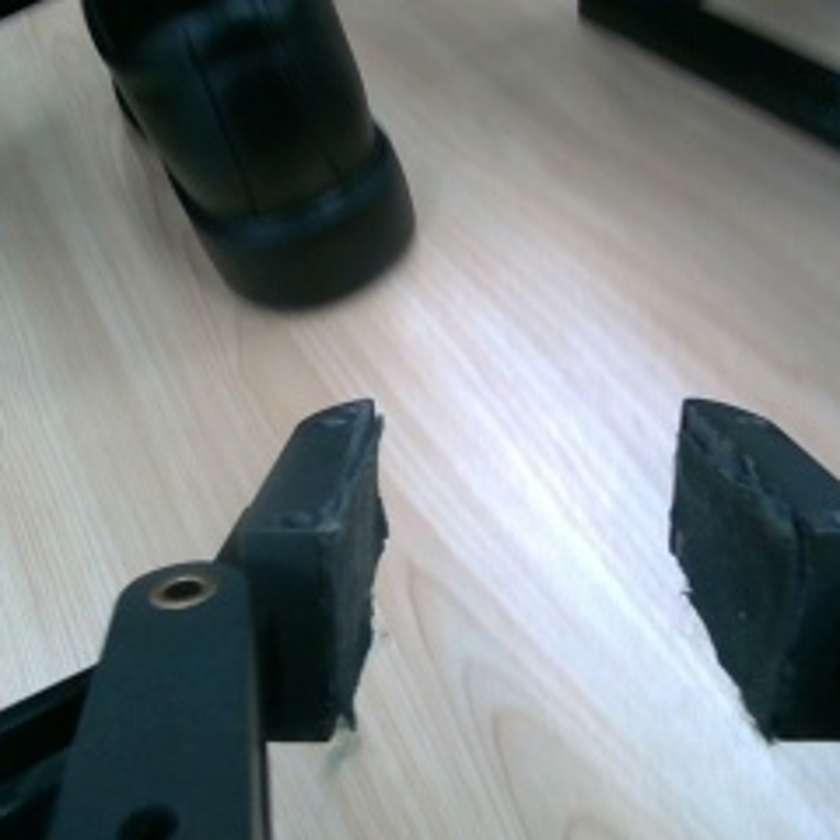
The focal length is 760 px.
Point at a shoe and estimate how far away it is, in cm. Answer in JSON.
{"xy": [239, 89], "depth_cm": 22.3}
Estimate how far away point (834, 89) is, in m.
0.28
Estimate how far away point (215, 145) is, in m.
0.23
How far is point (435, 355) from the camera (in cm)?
25.7
